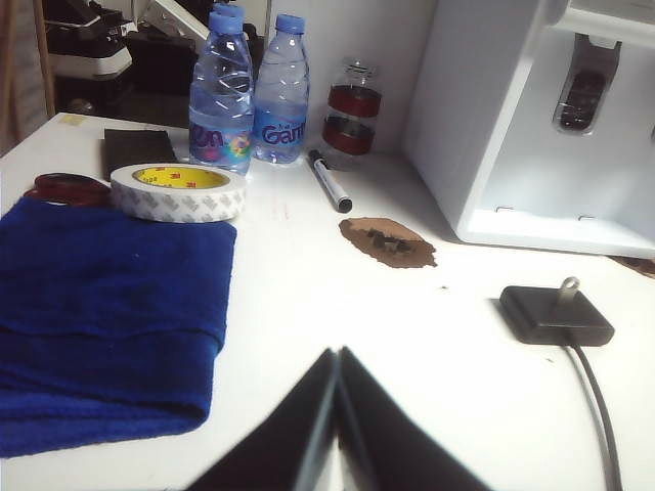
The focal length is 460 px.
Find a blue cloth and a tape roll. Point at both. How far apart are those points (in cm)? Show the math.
Blue cloth: at (115, 297), depth ≈ 28.6 cm
Tape roll: at (180, 193), depth ≈ 38.3 cm
Gap in the image plane ≈ 7.5 cm
Depth gap = 38.3 - 28.6 = 9.7 cm
Straight-line distance = √(gap in the image plane² + depth gap²) = √(7.5² + 9.7²) = 12.3 cm
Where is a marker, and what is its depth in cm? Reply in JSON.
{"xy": [342, 202], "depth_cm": 50.2}
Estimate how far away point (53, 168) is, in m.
0.46
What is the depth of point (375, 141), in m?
0.65
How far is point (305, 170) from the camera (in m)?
0.56
